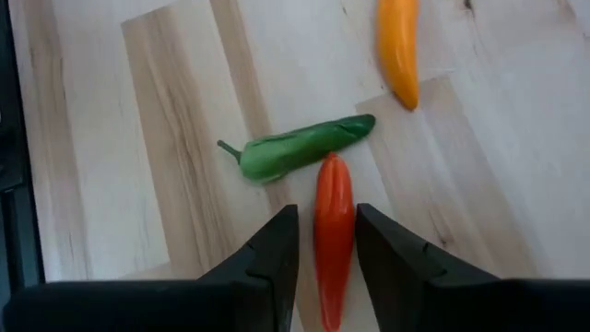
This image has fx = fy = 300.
The vector from pixel 304,109 to the red chili at pixel 333,230 has a length of 44 millimeters.
Pixel 516,101 lies at a distance from the orange chili at pixel 398,46 of about 44 millimeters.
The camera is separated from the green chili at pixel 299,147 by 102 millimeters.
Taking depth into account, pixel 89,35 and the green chili at pixel 299,147 are 105 millimeters apart.
The distance between the camera and pixel 384,96 comes out to 105 millimeters.
